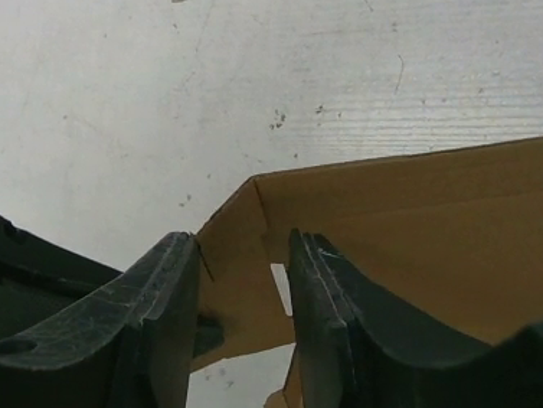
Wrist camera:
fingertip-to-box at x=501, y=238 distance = 0.075 meters
